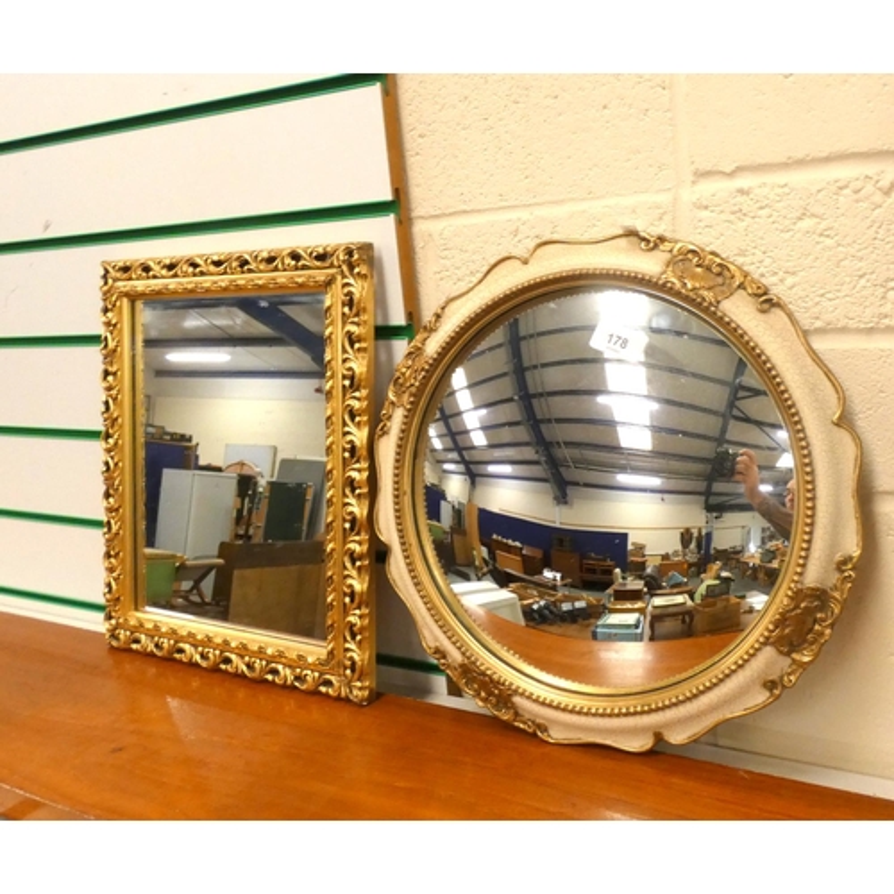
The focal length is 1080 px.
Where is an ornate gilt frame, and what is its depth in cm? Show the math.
Location: (812, 530)
Endpoints: (598, 244), (669, 741)
Size in the image = sqrt((669 - 598)^2 + (741 - 244)^2) = 502 px
Physical size ≈ 42.3 cm
Distance = focal length * physical size / size in the image = 1080 * 42.3 / 502 = 91.0 cm
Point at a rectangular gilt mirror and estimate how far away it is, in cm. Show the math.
Location: (242, 462)
Endpoints: (231, 254), (253, 676)
Size in the image = sqrt((253 - 231)^2 + (676 - 254)^2) = 423 px
Physical size ≈ 43.6 cm
Distance = focal length * physical size / size in the image = 1080 * 43.6 / 423 = 111.3 cm
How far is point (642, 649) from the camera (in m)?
0.939
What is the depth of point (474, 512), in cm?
99.5
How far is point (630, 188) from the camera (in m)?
0.949
